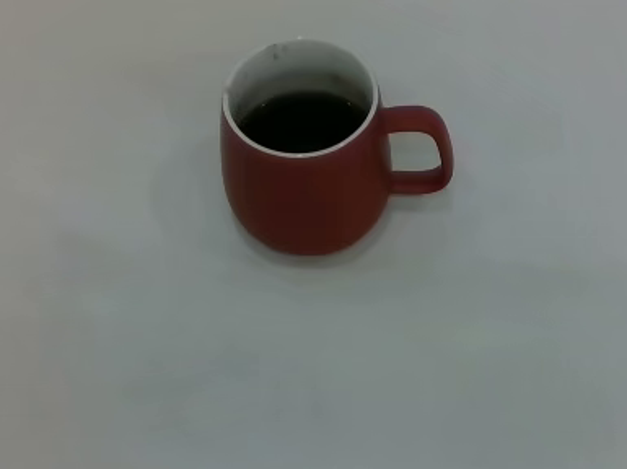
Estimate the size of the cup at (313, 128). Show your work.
Real size ~ 11.0 cm
Endpoints: (265, 49), (373, 224)
Size in the image = sqrt((373 - 265)**2 + (224 - 49)**2) = 206 px
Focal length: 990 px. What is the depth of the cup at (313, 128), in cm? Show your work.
Depth = focal length * real size / size in the image = 990 * 11.0 / 206 = 52.9 cm
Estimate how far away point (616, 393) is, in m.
0.53
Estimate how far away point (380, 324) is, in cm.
54.8
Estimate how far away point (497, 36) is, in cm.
65.3
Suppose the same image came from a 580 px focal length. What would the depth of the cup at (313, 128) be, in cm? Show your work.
Depth = focal length * real size / size in the image = 580 * 11.0 / 206 = 31.0 cm
